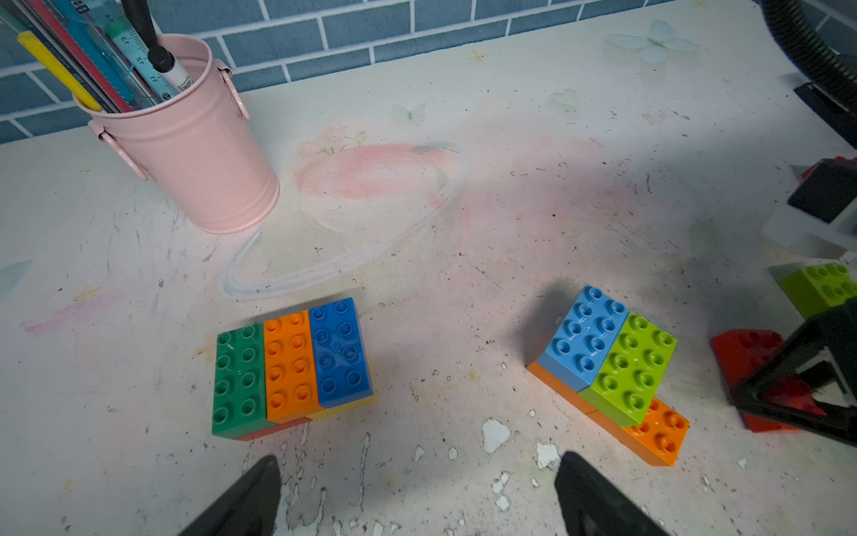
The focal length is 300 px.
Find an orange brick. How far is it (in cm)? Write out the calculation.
Position in the image: (290, 363)
Endpoints: (279, 318), (296, 419)
Span in pixels = √((296 − 279)² + (419 − 318)²) = 102 px
Real span ≈ 6.5 cm
Distance = focal length × real span ÷ span in pixels = 300 × 6.5 ÷ 102 = 19.1 cm
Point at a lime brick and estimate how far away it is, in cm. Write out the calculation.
Position in the image: (620, 393)
Endpoints: (605, 415), (660, 329)
Span in pixels = √((660 − 605)² + (415 − 329)²) = 102 px
Real span ≈ 6.4 cm
Distance = focal length × real span ÷ span in pixels = 300 × 6.4 ÷ 102 = 18.8 cm
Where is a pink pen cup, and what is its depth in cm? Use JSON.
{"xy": [185, 142], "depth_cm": 22.3}
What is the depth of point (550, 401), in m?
0.218
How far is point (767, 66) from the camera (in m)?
0.393
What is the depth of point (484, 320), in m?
0.247
